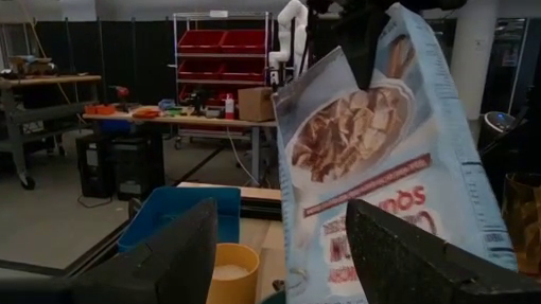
As far as I can tell, the cluttered workbench at (5,95) is 3.16 metres from the camera.
Looking at the spot at (202,280) and the spot at (468,217), what sits nearer the lens is the spot at (202,280).
Comparing how far the spot at (184,225) and the spot at (475,204) are from the camera, the nearer is the spot at (184,225).
The camera sees the spot at (50,252) at a depth of 2.23 metres.
